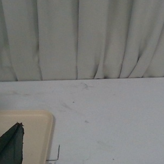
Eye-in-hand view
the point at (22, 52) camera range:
547 mm
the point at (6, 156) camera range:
82 mm
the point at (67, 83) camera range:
611 mm
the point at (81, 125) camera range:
474 mm
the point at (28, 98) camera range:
557 mm
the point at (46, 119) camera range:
488 mm
